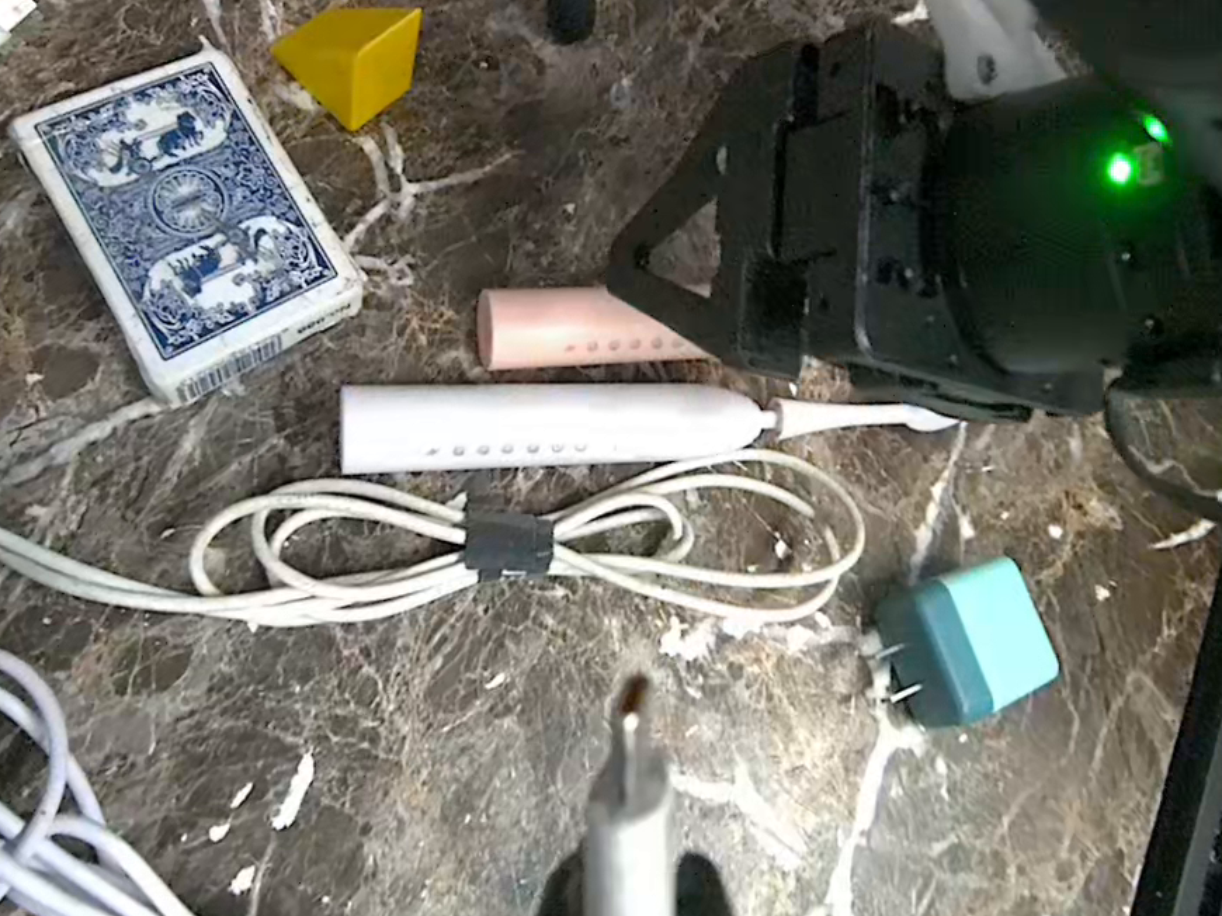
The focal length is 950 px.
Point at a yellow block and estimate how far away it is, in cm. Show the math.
Position in the image: (347, 52)
Edges: (310, 93), (409, 8)
Apparent size = √((409 - 310)² + (93 - 8)²) = 130 px
Physical size ≈ 4.4 cm
Depth = focal length × physical size / apparent size = 950 × 4.4 / 130 = 32.2 cm
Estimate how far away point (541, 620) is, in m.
0.290
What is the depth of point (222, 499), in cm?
27.6
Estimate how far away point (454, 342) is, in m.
0.313
